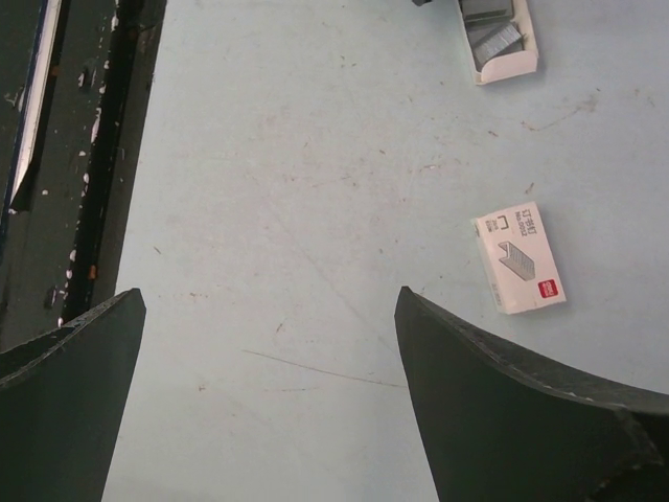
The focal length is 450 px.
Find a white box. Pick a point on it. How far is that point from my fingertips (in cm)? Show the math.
Where the fingertips would meet: pixel (267, 302), depth ~ 14.9 cm
White box: pixel (513, 243), depth ~ 23.5 cm
Forward = object depth - fingertip depth = 23.5 - 14.9 = 8.6 cm
Right of the fingertips ~ 12.8 cm
Down from the fingertips ~ -2.1 cm
Straight-line distance = sqrt(forward**2 + right**2 + down**2) = sqrt(8.6**2 + 12.8**2 + (-2.1)**2) = 15.6 cm
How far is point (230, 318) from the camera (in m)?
0.283
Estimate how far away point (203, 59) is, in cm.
29.9
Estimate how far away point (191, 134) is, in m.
0.297
